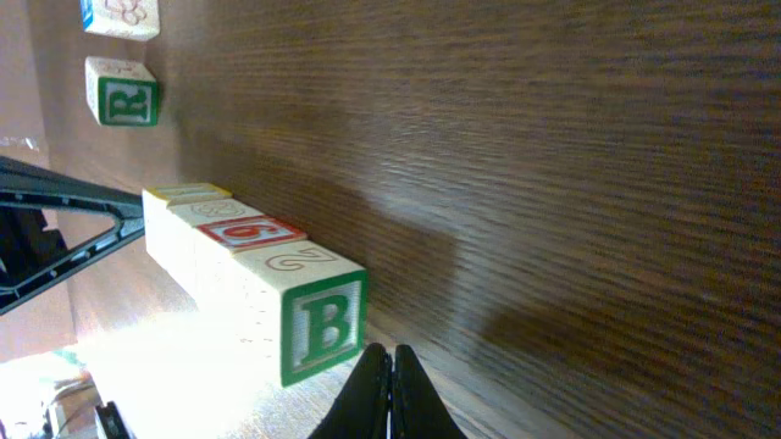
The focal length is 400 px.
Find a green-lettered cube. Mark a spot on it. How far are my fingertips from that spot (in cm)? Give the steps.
Where the fingertips would meet: pixel (386, 363), depth: about 9.5 cm
Green-lettered cube: pixel (123, 92), depth: about 22.6 cm
Forward = object depth - fingertip depth = 22.6 - 9.5 = 13.1 cm
Right of the fingertips: about -15.2 cm
Down from the fingertips: about -10.8 cm
Straight-line distance = sqrt(forward^2 + right^2 + down^2) = sqrt(13.1^2 + (-15.2)^2 + (-10.8)^2) = 22.8 cm
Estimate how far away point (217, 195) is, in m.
0.176
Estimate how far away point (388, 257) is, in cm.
11.3
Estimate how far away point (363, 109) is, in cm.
11.3
